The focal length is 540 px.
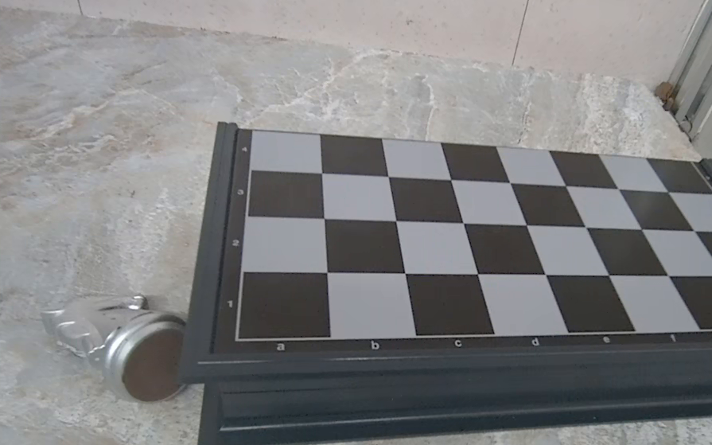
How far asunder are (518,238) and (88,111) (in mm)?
236

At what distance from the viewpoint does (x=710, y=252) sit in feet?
0.71

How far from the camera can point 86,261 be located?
0.24 m

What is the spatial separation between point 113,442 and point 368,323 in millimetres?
90

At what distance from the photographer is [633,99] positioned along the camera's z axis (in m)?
0.40

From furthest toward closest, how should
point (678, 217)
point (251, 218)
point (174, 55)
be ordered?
point (174, 55)
point (678, 217)
point (251, 218)

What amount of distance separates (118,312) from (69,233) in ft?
0.22

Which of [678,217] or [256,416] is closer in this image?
[256,416]

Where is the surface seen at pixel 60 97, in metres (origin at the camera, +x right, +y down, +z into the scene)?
(-0.151, -0.056, 0.330)

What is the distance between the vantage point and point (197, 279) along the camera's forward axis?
184mm

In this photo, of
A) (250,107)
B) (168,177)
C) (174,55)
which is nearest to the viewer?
(168,177)

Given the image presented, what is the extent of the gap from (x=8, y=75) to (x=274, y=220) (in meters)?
0.21

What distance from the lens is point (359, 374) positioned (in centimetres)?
16.9

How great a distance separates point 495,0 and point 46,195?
0.32 m

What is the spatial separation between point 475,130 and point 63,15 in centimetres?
26.5

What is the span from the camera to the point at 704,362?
0.18 metres

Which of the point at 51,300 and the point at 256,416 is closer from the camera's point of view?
the point at 256,416

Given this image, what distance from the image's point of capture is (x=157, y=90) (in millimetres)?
345

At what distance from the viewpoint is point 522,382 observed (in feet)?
0.59

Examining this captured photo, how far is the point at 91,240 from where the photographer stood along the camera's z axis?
25.0 centimetres

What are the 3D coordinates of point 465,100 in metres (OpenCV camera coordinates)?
(0.076, -0.073, 0.373)

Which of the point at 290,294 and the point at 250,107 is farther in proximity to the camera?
the point at 250,107

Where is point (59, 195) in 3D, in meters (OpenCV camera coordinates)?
(-0.129, -0.007, 0.271)
